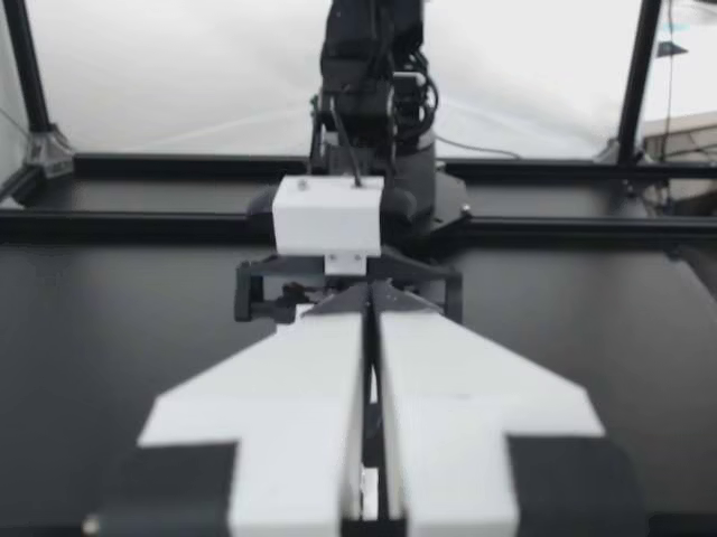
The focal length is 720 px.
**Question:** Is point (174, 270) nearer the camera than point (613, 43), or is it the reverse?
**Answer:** point (174, 270)

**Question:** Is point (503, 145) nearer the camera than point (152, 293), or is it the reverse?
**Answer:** point (152, 293)

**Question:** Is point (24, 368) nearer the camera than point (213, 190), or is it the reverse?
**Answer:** point (24, 368)

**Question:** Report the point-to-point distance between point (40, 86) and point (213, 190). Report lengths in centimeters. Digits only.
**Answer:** 27.5

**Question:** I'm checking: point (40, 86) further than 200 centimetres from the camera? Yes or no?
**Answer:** no

